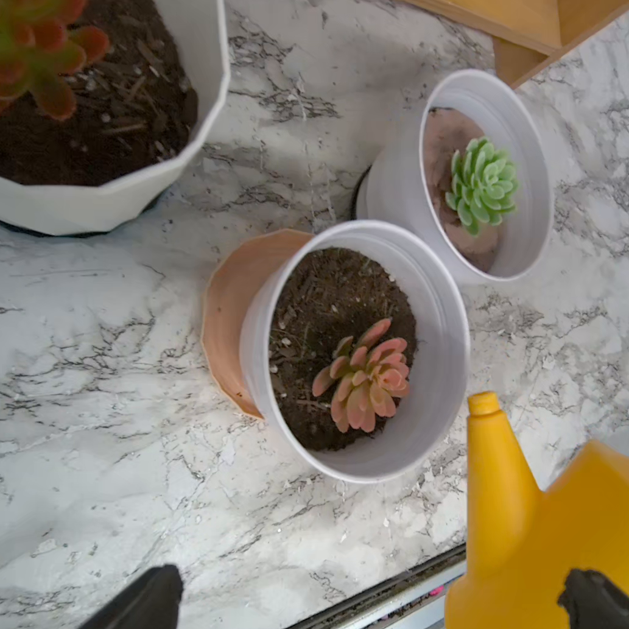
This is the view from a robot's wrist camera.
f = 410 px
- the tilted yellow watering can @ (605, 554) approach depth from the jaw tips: 5.9 centimetres
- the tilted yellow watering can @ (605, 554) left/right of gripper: right
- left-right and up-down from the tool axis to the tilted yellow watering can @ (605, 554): right by 10.1 centimetres; down by 6.3 centimetres
